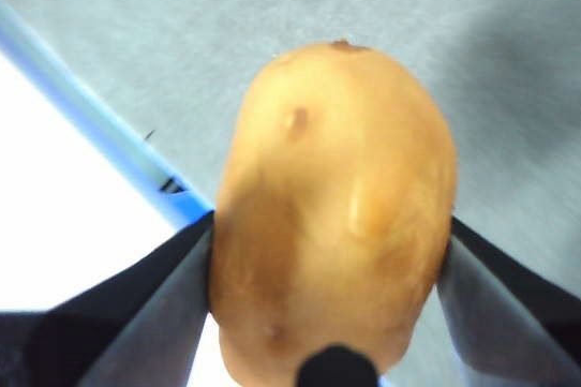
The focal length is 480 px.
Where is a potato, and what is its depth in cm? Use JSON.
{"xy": [338, 188], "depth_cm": 9.3}
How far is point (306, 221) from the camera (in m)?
0.093
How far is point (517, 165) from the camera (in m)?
0.249
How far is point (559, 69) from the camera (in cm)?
24.0
